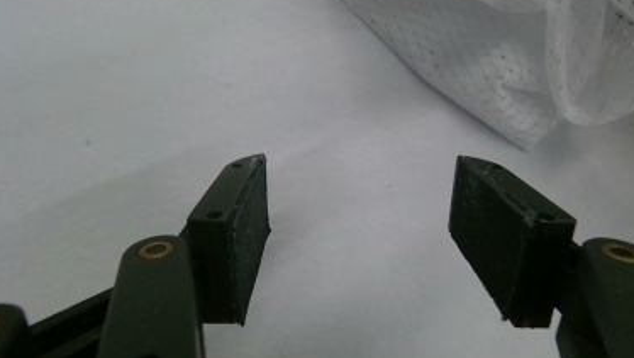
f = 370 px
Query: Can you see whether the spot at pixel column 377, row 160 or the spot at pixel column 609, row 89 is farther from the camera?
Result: The spot at pixel column 609, row 89.
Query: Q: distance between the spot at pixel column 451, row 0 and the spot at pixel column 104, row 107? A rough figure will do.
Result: Approximately 0.17 m.
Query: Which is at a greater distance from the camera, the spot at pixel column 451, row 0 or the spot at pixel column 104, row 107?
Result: The spot at pixel column 451, row 0.
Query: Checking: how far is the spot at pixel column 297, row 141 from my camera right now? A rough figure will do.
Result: Approximately 0.16 m.
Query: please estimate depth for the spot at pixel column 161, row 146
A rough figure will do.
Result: Approximately 0.14 m.
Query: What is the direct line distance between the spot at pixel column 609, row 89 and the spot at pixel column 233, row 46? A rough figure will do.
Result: Approximately 0.20 m.
